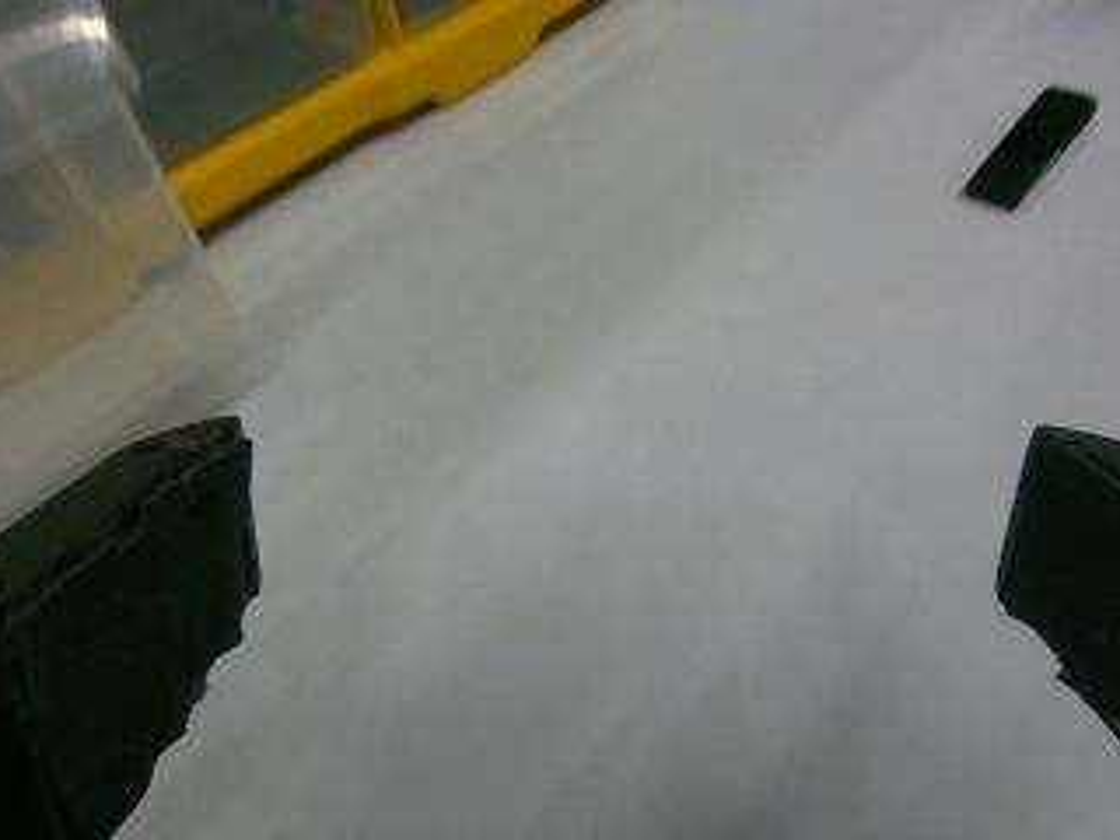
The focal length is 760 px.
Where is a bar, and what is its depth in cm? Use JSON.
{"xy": [1030, 148], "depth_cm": 24.1}
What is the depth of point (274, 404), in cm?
20.5
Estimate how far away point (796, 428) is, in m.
0.188
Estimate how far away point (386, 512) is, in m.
0.181
